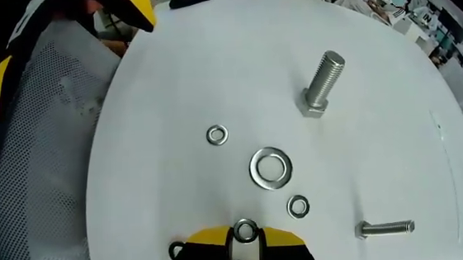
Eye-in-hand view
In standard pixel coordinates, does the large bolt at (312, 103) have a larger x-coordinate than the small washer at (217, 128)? Yes
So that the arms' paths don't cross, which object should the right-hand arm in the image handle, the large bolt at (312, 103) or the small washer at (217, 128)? The large bolt
